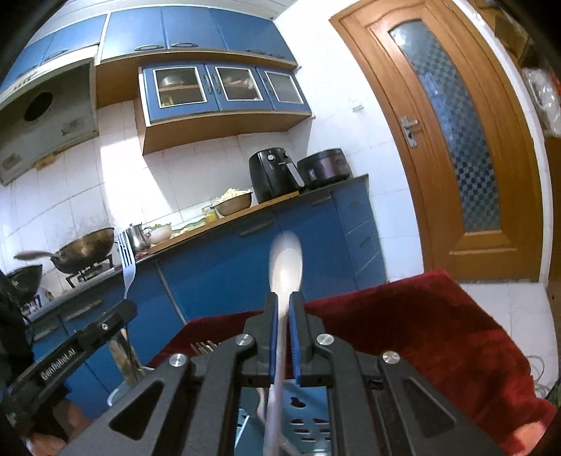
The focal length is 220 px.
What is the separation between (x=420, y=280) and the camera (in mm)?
311

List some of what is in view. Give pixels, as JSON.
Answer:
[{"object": "white spoon", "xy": [285, 263]}]

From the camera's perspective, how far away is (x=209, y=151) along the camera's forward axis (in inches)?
45.86

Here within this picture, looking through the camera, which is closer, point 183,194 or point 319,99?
point 183,194

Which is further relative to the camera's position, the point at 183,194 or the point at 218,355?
the point at 183,194

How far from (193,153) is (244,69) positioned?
0.610m

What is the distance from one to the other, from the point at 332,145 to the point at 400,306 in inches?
51.64

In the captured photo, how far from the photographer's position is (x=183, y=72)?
29.83 inches

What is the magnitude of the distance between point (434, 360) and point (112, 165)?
1.343 metres

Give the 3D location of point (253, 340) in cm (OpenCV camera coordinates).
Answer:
(-1.1, 3.8, 7.8)

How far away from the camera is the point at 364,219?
121.8cm

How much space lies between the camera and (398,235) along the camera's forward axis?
4.053 feet

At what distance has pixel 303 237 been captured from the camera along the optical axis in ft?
2.960

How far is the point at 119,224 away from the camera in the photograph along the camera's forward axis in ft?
2.783

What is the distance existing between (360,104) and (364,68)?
0.255 metres

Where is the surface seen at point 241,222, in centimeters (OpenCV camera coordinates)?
(-13.5, -7.0, 72.5)

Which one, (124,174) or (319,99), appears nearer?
(124,174)

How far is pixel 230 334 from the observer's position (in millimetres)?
372
